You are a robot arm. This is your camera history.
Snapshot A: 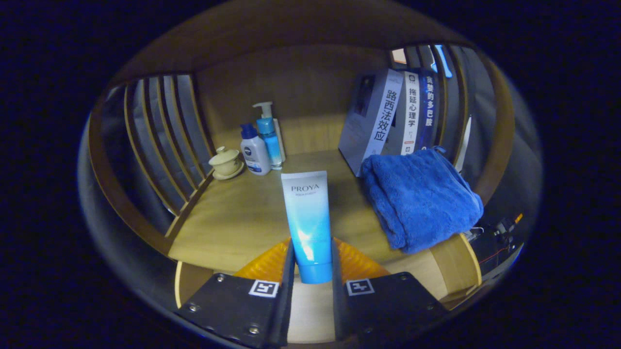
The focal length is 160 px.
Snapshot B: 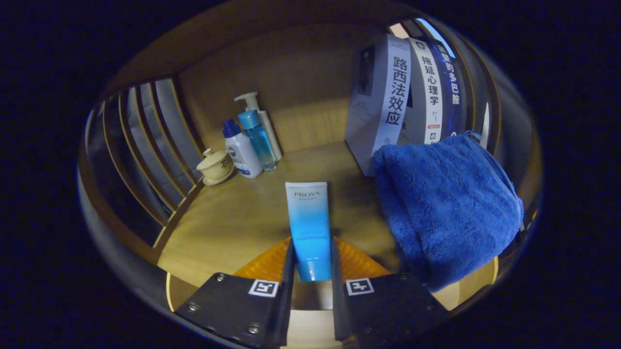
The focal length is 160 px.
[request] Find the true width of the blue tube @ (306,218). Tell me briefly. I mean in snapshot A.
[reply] 3.4 cm wide.
